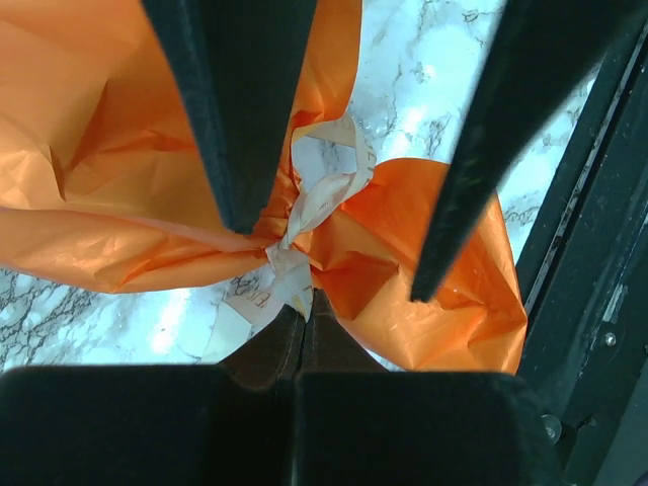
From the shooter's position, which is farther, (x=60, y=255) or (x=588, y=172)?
(x=588, y=172)

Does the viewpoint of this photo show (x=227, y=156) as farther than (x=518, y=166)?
No

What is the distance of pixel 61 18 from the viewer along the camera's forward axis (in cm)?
13.0

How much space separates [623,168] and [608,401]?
21.0 cm

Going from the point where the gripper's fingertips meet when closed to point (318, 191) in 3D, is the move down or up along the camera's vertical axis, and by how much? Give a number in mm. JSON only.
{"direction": "up", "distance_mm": 42}

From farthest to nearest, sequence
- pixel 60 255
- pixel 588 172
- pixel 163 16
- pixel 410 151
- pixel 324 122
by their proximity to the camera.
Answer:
pixel 588 172 > pixel 410 151 > pixel 324 122 > pixel 60 255 > pixel 163 16

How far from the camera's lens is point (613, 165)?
1.125 feet

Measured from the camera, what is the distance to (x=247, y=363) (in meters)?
0.080

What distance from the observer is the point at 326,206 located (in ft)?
0.545

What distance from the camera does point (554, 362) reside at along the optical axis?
346 millimetres

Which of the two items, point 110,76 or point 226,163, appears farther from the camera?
point 110,76

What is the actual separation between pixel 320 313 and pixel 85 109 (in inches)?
3.96

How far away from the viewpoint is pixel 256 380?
0.225ft

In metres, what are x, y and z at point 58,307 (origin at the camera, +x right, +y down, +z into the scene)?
(-0.183, 0.040, 0.267)

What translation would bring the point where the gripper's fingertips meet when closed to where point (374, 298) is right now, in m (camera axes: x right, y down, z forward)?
(0.025, 0.001, 0.005)

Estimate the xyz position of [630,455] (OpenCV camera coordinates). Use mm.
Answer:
(285, 194, 369)

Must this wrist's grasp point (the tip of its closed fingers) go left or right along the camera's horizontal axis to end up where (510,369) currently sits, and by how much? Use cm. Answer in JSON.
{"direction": "right", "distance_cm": 7.9}

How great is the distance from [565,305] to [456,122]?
0.614ft

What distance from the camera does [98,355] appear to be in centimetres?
27.4

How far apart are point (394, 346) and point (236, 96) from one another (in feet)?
0.373

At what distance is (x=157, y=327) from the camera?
0.280m

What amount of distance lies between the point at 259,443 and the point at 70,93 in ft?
0.418

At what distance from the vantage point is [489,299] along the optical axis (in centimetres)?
16.6

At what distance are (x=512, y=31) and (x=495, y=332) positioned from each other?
5.51 inches

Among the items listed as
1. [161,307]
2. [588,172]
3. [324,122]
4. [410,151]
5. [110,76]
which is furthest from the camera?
[588,172]

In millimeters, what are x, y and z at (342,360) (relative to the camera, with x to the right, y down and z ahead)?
(3, 23, 82)

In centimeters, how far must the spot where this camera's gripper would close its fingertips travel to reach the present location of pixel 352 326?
2.0
